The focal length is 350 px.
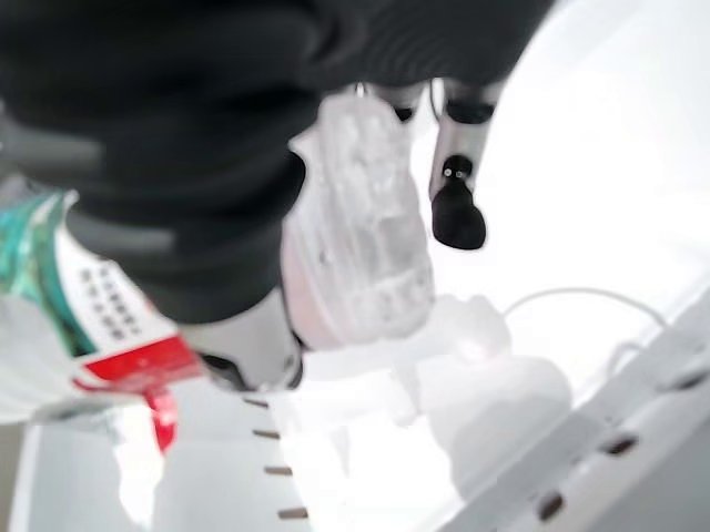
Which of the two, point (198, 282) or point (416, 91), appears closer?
point (198, 282)

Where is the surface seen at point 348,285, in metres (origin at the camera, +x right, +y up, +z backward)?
(0.003, -0.001, -0.104)

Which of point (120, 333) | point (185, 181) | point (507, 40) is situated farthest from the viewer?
point (120, 333)

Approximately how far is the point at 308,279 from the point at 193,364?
44 millimetres

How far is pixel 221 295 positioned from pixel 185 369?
53 millimetres

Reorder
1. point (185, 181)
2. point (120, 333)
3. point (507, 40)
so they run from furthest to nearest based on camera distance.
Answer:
point (120, 333) → point (507, 40) → point (185, 181)

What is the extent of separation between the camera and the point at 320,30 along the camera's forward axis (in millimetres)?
48

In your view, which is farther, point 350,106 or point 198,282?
point 350,106

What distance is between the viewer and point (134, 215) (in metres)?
0.051

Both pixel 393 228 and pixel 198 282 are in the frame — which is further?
pixel 393 228

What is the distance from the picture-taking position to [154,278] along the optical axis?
0.060m

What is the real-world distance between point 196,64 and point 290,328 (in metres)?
0.068

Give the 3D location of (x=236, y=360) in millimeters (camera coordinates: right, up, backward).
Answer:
(-25, -19, -87)

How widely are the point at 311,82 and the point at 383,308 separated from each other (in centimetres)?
6.6

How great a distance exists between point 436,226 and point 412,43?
73mm

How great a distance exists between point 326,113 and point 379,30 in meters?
0.031

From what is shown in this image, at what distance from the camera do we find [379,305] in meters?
0.105

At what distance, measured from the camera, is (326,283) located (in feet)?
0.332

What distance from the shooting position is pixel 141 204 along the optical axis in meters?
0.049

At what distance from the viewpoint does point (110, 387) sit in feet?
0.356

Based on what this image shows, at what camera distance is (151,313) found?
0.083 meters

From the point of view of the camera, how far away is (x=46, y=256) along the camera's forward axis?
0.094 meters

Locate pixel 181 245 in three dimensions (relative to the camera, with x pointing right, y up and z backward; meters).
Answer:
(-0.024, 0.006, -0.054)
